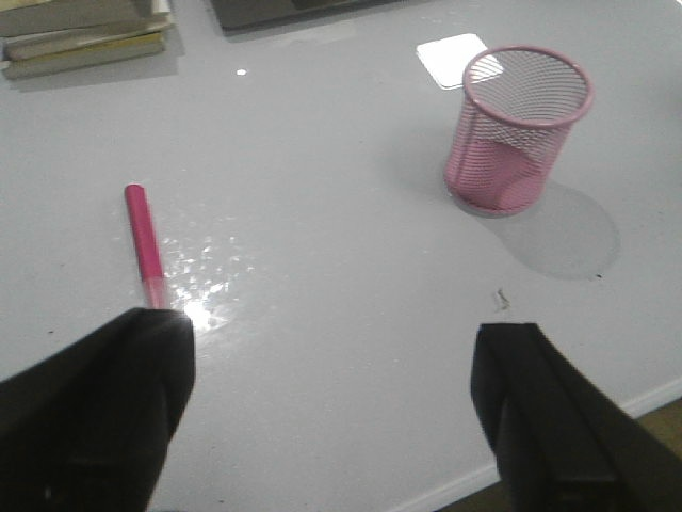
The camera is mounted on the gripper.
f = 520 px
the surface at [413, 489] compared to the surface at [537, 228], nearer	The surface at [413, 489].
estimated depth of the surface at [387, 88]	0.510 metres.
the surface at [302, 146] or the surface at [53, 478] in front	The surface at [53, 478].
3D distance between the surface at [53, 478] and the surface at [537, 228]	0.389 metres.
